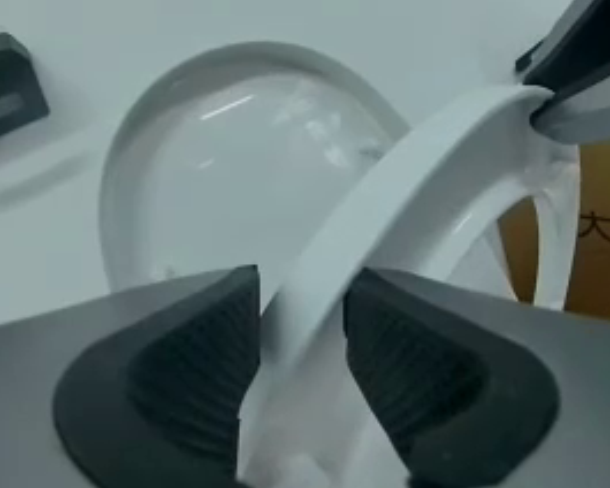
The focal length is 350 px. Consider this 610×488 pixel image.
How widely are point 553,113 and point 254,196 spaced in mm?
271

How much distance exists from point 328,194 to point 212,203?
0.125 meters

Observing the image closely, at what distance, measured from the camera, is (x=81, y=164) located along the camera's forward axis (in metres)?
0.431

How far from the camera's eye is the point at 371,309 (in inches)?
3.71

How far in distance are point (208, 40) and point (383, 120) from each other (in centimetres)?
29.9

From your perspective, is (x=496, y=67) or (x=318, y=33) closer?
(x=318, y=33)

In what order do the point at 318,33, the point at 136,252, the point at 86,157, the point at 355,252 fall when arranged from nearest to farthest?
the point at 355,252 < the point at 136,252 < the point at 86,157 < the point at 318,33

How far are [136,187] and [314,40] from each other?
1.340 feet

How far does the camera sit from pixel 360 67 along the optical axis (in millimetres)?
572

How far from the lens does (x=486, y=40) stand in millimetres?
714

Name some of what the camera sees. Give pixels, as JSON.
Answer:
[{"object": "toilet seat", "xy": [408, 189]}]

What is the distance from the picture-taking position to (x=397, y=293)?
8.8 centimetres

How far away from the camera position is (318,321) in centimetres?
10.6

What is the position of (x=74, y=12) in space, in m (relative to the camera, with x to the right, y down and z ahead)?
(-0.335, -0.296, 0.356)

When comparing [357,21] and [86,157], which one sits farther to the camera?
[357,21]

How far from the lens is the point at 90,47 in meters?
0.383

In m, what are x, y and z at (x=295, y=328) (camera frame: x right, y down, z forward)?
(-0.003, 0.025, 0.110)

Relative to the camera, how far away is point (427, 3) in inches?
23.85
